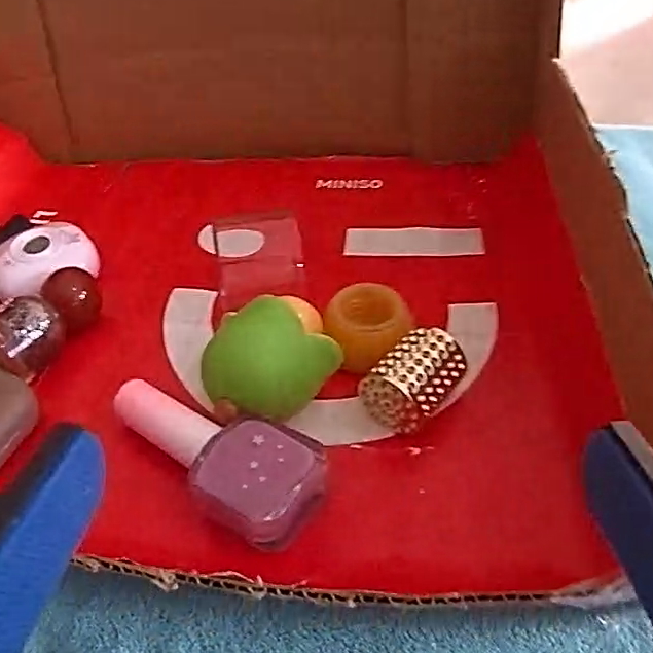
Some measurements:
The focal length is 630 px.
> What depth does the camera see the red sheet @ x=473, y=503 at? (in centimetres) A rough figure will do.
approximately 18 cm
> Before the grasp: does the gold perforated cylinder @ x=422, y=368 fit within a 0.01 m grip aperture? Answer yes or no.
no
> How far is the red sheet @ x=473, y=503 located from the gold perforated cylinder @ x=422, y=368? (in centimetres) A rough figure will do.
approximately 5 cm
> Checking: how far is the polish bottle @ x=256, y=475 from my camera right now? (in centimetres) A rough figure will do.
approximately 18 cm
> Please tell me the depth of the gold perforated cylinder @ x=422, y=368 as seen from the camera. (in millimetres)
approximately 202 mm
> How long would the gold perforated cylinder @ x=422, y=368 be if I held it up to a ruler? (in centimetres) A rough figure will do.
approximately 4 cm
